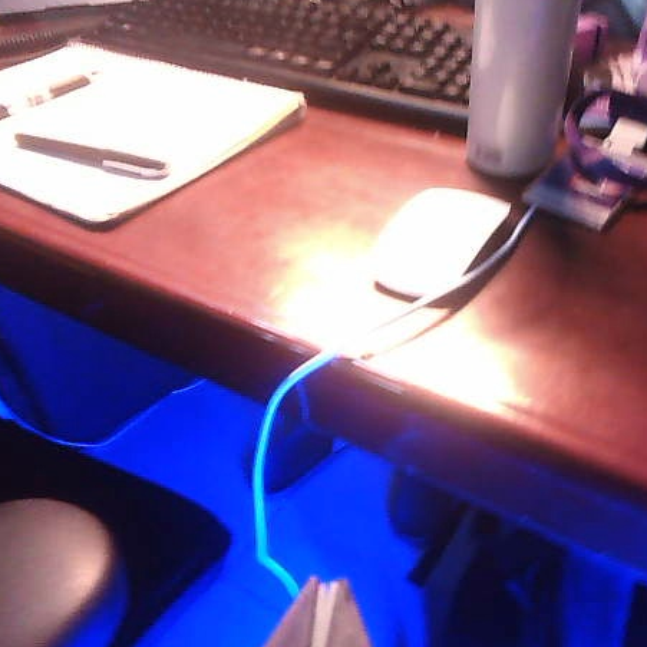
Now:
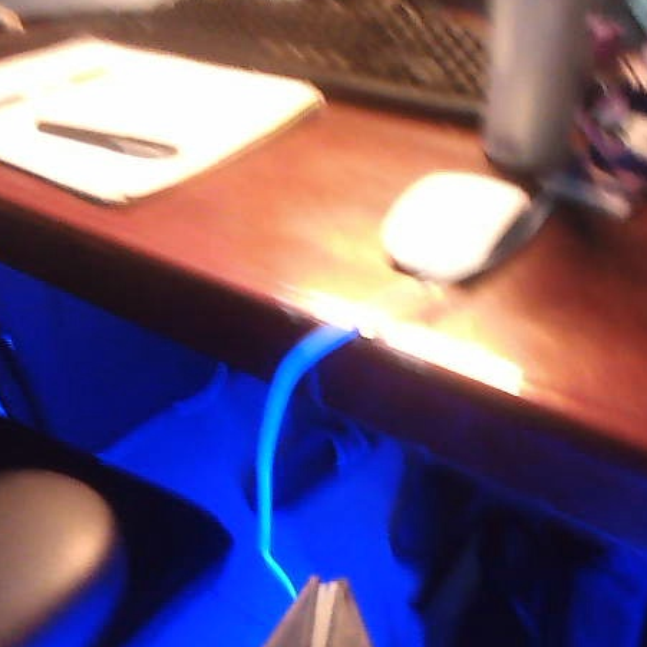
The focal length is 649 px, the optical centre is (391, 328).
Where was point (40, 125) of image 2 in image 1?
[21, 139]
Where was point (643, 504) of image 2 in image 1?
[617, 523]
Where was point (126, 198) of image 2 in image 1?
[109, 217]
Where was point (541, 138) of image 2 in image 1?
[522, 146]
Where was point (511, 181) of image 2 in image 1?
[493, 194]
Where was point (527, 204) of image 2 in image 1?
[508, 218]
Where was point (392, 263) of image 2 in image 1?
[375, 282]
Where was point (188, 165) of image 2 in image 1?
[172, 181]
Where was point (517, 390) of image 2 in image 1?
[494, 415]
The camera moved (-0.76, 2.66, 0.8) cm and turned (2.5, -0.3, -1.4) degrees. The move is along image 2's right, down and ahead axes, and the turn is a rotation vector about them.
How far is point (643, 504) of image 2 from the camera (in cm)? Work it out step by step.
Match in image 1: (617, 523)
Lens distortion: small
Without the rotation = (617, 523) rotated by (-2.5, 0.3, 1.4) degrees = (619, 560)
Shift in y = 560 - 504 = 56 px
Pixels from centre = 560 - 328 = 232 px
Depth = (focal length * move down - pixels from centre * move ahead) / shift = (649 * 2.66 - 232 * 0.8) / 56 = (1726.34 - 185.6) / 56 = 1540.74 / 56 = 27.5 cm
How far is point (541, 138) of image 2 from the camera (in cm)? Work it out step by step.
Match in image 1: (522, 146)
Lens distortion: small
Without the rotation = (522, 146) rotated by (-2.5, 0.3, 1.4) degrees = (528, 179)
Shift in y = 179 - 138 = 41 px
Pixels from centre = 179 - 328 = -149 px
Depth = (focal length * move down - pixels from centre * move ahead) / shift = (649 * 2.66 - (-149) * 0.8) / 41 = (1726.34 - (-119.2)) / 41 = 1845.54 / 41 = 45.0 cm
